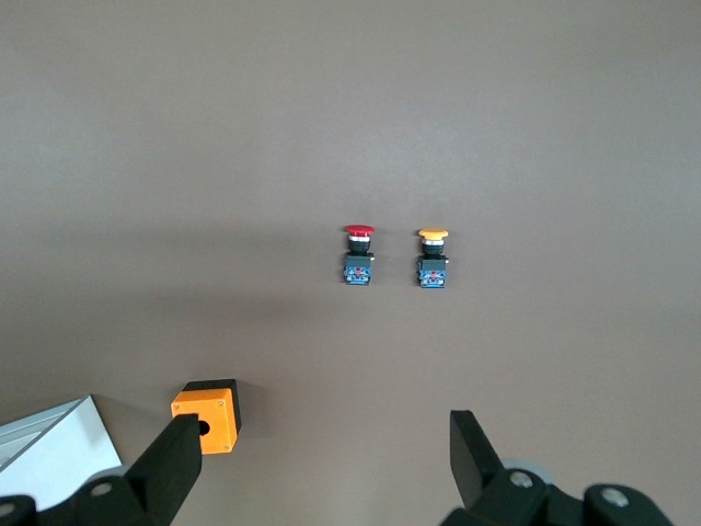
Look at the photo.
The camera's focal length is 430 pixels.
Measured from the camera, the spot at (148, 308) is 0.590 m away.
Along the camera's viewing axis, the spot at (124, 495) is 0.101 m out.
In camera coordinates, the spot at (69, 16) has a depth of 0.524 m.
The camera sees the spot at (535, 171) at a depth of 0.576 m.
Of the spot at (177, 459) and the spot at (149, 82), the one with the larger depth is the spot at (149, 82).
